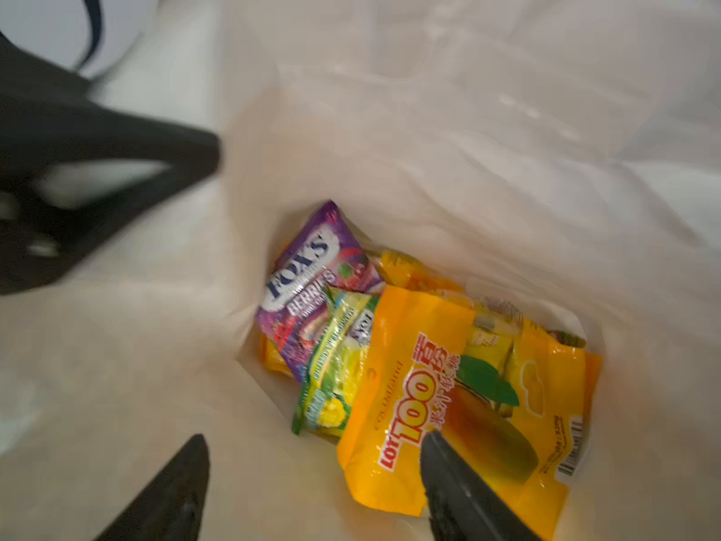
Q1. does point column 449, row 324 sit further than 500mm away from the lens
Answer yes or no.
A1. No.

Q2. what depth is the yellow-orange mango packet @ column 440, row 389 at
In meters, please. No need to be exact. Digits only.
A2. 0.22

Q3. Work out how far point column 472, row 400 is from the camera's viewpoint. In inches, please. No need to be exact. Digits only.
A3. 9

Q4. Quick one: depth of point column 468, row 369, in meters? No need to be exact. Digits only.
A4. 0.22

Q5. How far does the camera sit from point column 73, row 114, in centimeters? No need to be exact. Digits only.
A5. 7

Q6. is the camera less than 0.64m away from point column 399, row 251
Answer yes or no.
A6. Yes.

